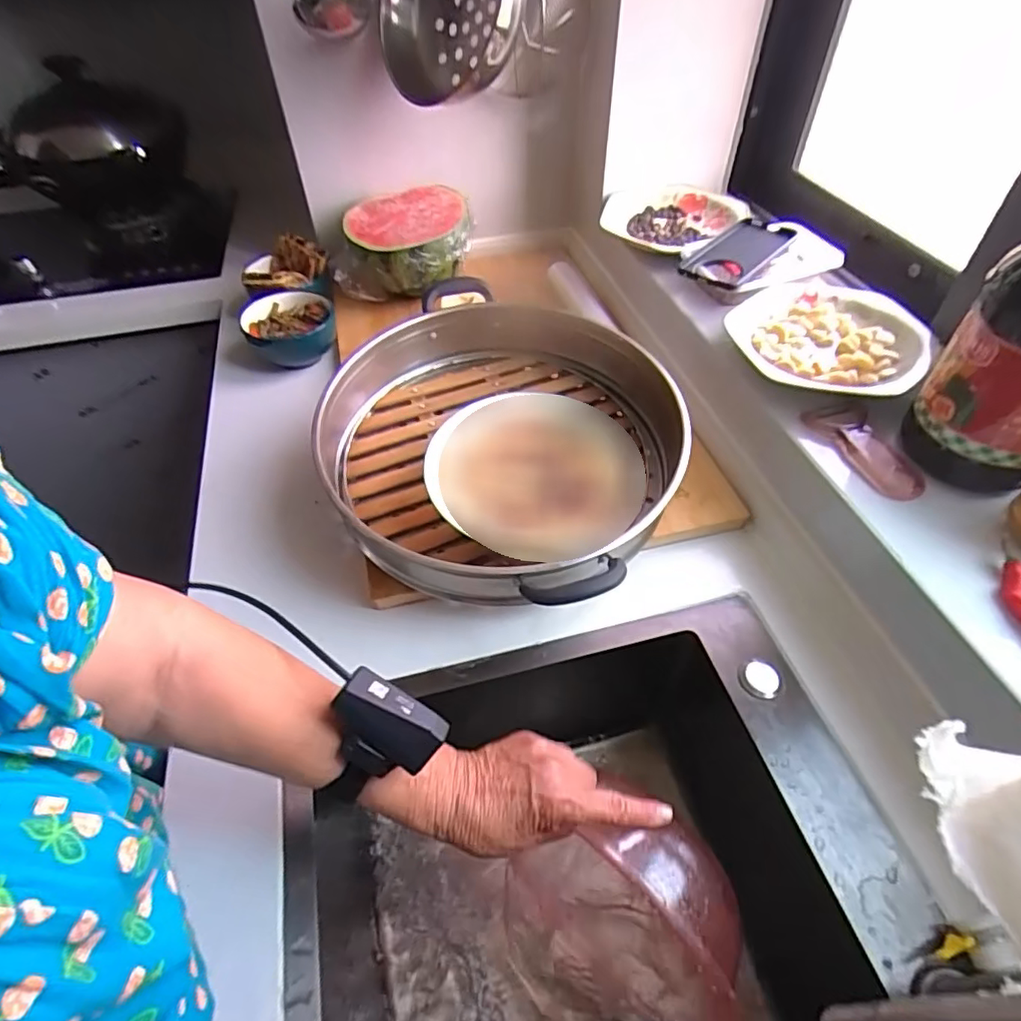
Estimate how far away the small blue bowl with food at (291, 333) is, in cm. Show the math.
Opposite edges: (240, 328), (335, 328)
Physical size ≈ 13.1 cm
Size in pixels = 335 - 240 = 95 px
Focal length ≈ 580 px
Distance from the camera = focal length × physical size / size in pixels = 580 × 13.1 / 95 = 80.0 cm
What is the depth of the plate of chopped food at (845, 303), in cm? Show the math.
Opposite edges: (723, 323), (932, 354)
Physical size ≈ 22.1 cm
Size in pixels = √((932 - 723)² + (354 - 323)²) = 211 px
Distance from the camera = focal length × physical size / size in pixels = 580 × 22.1 / 211 = 60.7 cm
